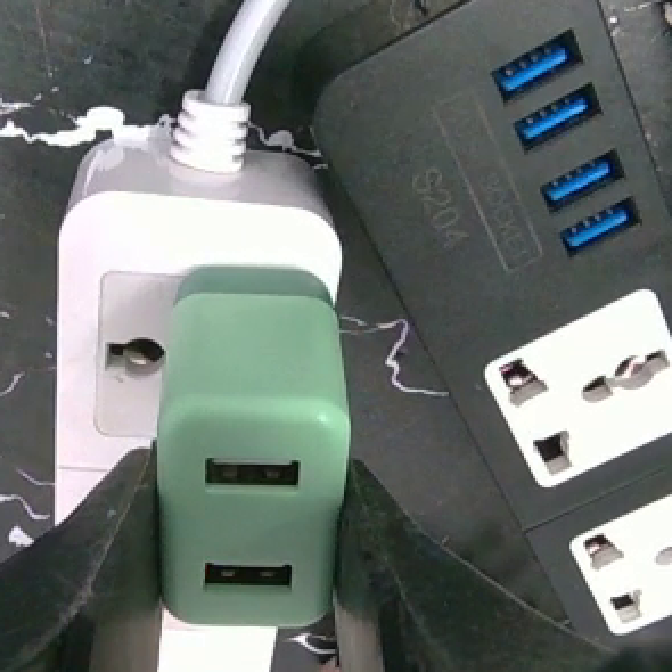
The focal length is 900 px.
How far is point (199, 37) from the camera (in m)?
0.164
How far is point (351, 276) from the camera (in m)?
0.189
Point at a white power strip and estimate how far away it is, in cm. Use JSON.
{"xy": [149, 219], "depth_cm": 14.7}
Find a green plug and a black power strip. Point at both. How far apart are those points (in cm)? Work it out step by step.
Green plug: at (256, 402), depth ≈ 12.1 cm
Black power strip: at (477, 128), depth ≈ 14.4 cm
Gap across the image ≈ 5.6 cm
Depth gap = 14.4 − 12.1 = 2.3 cm
Straight-line distance = √(gap across the image² + depth gap²) = √(5.6² + 2.3²) = 6.1 cm
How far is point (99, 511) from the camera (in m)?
0.114
